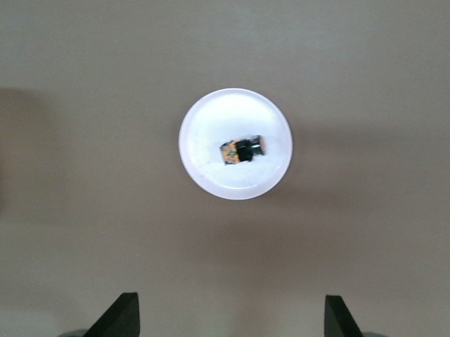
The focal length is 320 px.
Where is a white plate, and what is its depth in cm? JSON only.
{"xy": [227, 114], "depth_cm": 51.6}
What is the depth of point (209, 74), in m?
0.504
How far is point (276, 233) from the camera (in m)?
0.580
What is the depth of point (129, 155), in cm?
55.8
